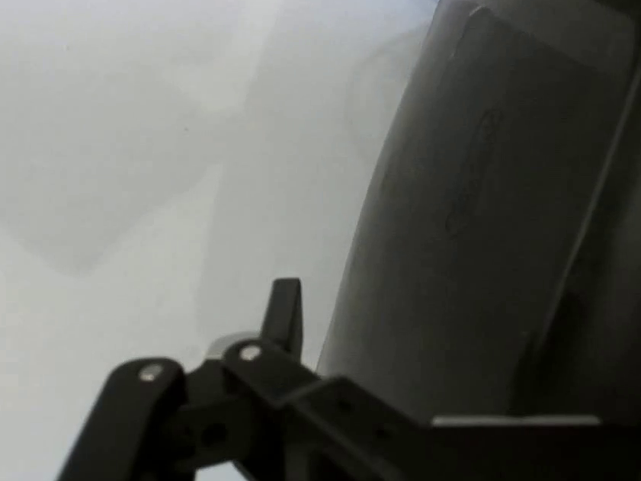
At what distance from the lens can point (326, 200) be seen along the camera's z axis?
0.514 meters

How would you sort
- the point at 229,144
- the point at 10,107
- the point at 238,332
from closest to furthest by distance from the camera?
the point at 10,107 → the point at 229,144 → the point at 238,332

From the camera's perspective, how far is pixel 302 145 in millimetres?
487

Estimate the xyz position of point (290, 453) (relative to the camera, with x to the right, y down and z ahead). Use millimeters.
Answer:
(-5, 37, 96)

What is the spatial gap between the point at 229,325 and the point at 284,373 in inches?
16.68

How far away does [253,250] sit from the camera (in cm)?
50.4

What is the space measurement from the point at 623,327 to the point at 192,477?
0.308 ft

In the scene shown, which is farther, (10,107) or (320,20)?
(320,20)

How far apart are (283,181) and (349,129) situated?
0.076m

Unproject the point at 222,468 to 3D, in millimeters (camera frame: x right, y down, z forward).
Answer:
(-102, 237, 584)

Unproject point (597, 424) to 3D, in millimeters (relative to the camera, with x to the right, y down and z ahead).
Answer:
(48, 32, 95)

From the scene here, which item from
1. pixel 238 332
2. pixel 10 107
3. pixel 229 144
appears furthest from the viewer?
pixel 238 332

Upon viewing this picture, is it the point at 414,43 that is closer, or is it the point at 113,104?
the point at 113,104

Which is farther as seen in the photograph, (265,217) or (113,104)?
(265,217)

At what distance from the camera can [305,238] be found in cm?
52.1

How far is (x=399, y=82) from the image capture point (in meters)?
0.508

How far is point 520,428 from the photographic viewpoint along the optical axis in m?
0.094

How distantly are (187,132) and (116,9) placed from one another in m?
0.096

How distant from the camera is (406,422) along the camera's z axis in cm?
8.7

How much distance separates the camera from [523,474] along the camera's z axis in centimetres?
8.3

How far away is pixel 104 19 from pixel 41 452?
0.352 meters

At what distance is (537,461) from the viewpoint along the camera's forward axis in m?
0.086

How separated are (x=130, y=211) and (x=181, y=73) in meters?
0.113
